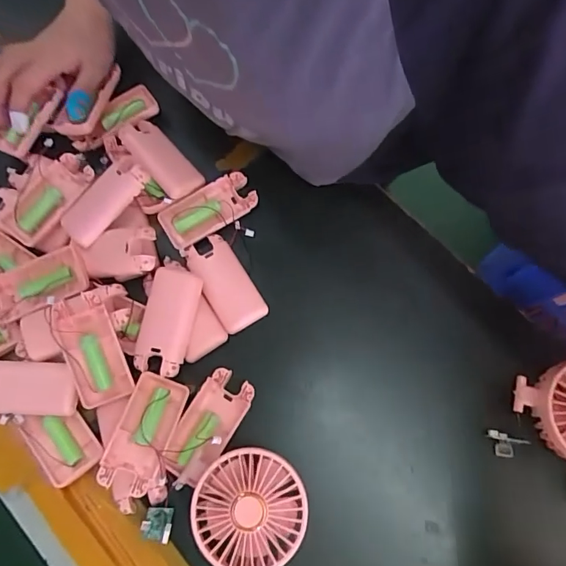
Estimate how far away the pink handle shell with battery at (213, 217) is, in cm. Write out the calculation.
Opposite edges: (170, 241), (255, 190)
Physical span ≈ 9.9 cm
Span in pixels = sqrt((255 - 170)^2 + (241 - 190)^2) = 99 px
Focal length ≈ 460 px
Depth = focal length * physical span / span in pixels = 460 * 9.9 / 99 = 46.0 cm
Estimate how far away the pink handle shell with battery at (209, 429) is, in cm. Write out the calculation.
Opposite edges: (246, 381), (177, 490)
Physical span ≈ 11.2 cm
Span in pixels = sqrt((246 - 177)^2 + (490 - 381)^2) = 129 px
Depth = focal length * physical span / span in pixels = 460 * 11.2 / 129 = 39.9 cm
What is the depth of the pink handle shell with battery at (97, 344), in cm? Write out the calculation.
Opposite edges: (71, 298), (110, 402)
Physical span ≈ 9.6 cm
Span in pixels = sqrt((110 - 71)^2 + (402 - 298)^2) = 111 px
Depth = focal length * physical span / span in pixels = 460 * 9.6 / 111 = 39.8 cm
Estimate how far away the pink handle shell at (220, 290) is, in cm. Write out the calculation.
Opposite edges: (191, 246), (243, 329)
Physical span ≈ 9.3 cm
Span in pixels = sqrt((243 - 191)^2 + (329 - 246)^2) = 98 px
Depth = focal length * physical span / span in pixels = 460 * 9.3 / 98 = 43.7 cm
